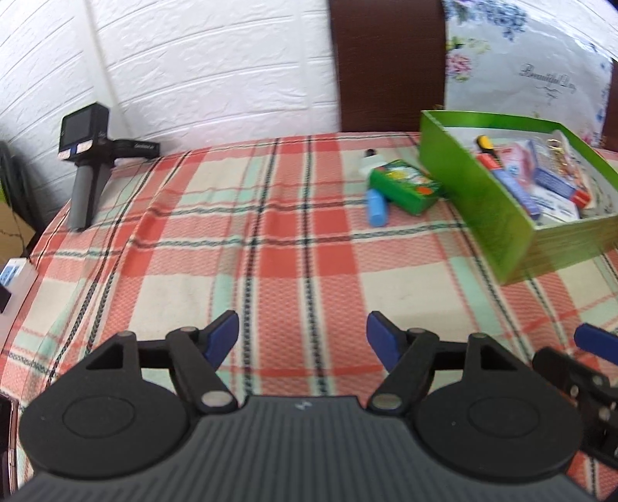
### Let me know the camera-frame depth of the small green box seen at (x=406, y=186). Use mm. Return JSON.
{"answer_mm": 247}

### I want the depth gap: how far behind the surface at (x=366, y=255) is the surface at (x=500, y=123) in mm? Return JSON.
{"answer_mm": 53}

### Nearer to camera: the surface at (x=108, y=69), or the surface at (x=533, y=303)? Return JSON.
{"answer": "surface at (x=533, y=303)"}

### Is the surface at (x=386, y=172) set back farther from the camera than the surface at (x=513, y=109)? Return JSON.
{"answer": false}

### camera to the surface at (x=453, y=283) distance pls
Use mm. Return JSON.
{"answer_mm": 205}

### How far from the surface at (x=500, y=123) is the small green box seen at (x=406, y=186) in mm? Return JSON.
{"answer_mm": 207}

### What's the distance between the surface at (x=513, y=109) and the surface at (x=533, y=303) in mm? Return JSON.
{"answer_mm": 382}

